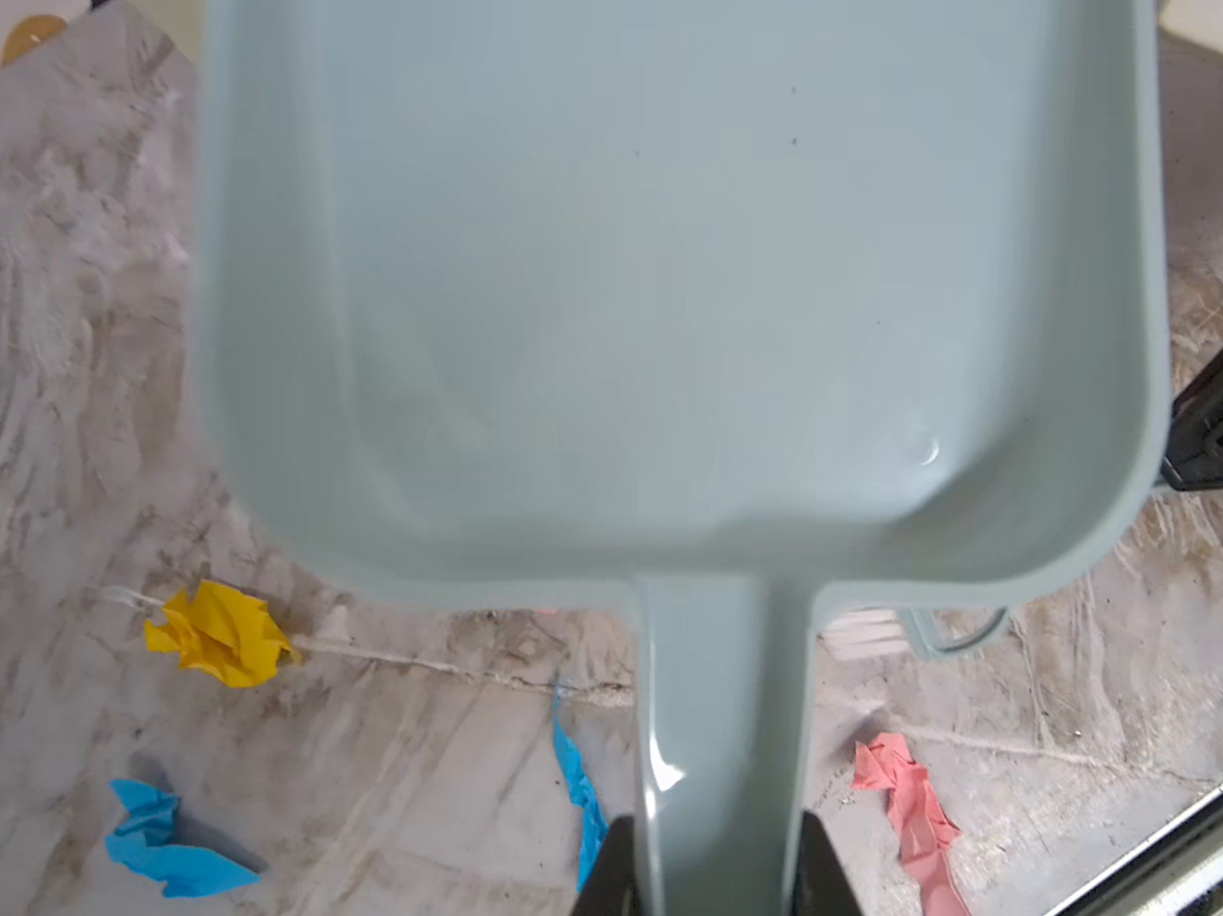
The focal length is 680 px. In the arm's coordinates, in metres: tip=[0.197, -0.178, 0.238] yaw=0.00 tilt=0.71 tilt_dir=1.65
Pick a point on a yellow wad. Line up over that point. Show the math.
Yellow wad: pixel (219, 642)
Where the gripper would land: (699, 868)
Error right in the picture ≈ -0.257 m
Error up in the picture ≈ 0.035 m
Picture right, in the arm's axes = (cos(yaw), sin(yaw)) = (cos(0.00), sin(0.00)) = (1.000, 0.000)
Picture up, in the arm's axes = (-sin(yaw), cos(yaw)) = (0.000, 1.000)
Move = error right × picture right + error up × picture up = -0.257 × (1.000, 0.000) + 0.035 × (0.000, 1.000) = (-0.257, 0.035) m
Target = tip + move = (0.197, -0.178) + (-0.257, 0.035) = (-0.060, -0.143) m
Distance to move = √((-0.257)² + 0.035²) = 0.259 m
Lined up already (within 0.02 m)? 0.259 ≥ 0.02, so no
